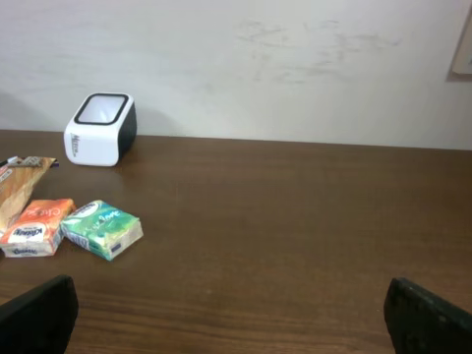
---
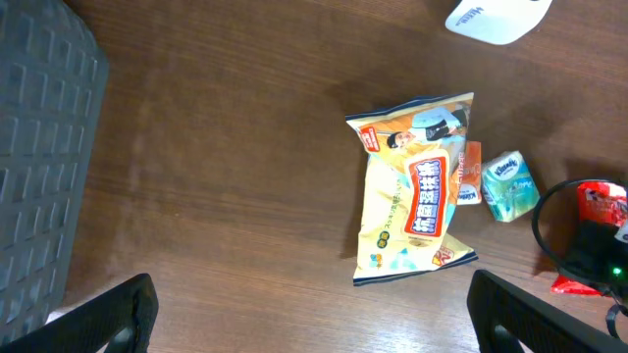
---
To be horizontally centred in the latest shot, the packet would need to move left.
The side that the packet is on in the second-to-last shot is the left.
